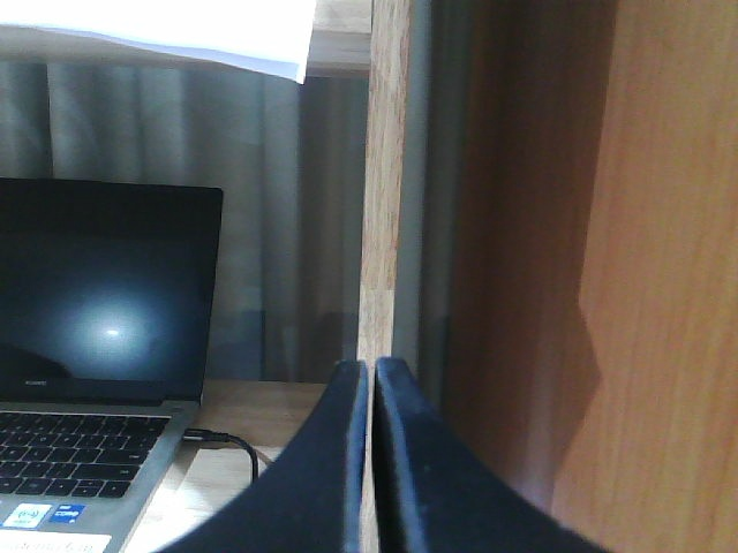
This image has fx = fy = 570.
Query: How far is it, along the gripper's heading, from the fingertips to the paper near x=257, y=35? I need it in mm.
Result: 133 mm
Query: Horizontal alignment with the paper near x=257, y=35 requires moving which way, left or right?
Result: Left
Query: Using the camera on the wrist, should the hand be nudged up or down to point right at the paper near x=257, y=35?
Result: Up
